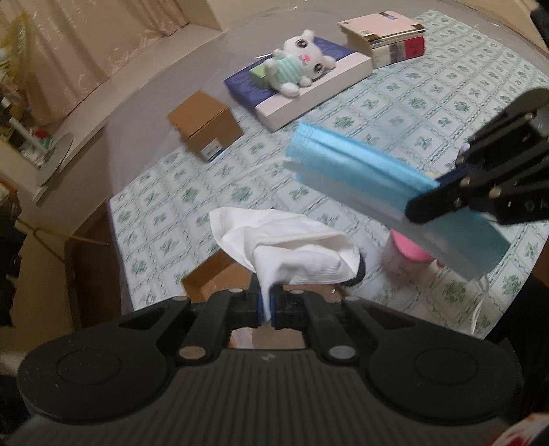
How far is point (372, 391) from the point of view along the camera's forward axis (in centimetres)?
4.4

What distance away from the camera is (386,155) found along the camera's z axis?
150mm

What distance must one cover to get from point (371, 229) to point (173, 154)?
556 mm

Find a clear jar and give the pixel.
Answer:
[406, 255]

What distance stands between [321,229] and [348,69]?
0.60 metres

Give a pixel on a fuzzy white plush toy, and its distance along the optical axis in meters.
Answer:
(298, 67), 0.528 meters

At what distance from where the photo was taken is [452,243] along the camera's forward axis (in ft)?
0.48

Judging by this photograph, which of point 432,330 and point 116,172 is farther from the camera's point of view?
point 116,172

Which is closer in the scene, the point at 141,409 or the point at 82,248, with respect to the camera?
the point at 141,409

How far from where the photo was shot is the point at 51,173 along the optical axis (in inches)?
41.25

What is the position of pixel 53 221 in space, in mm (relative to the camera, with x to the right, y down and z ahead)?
(-1385, 31, 1216)

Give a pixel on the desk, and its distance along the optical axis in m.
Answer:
(456, 85), 0.507 m

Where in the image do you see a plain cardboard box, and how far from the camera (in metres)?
(205, 129), 0.561 metres

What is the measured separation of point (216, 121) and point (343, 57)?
1.317ft

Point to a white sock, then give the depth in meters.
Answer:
(291, 252), 0.134 meters

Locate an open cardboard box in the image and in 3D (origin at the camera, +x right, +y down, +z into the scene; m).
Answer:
(216, 279), at (-0.099, 0.120, 0.473)

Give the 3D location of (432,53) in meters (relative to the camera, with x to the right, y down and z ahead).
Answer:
(0.543, -0.540, 0.589)

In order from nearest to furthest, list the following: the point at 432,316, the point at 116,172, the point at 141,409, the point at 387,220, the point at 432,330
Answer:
the point at 141,409 → the point at 432,330 → the point at 387,220 → the point at 432,316 → the point at 116,172

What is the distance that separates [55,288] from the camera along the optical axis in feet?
3.45

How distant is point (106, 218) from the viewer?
4.714 ft

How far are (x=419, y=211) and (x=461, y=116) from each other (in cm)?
56.6

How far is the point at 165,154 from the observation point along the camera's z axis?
698 mm

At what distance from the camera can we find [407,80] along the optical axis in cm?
56.4
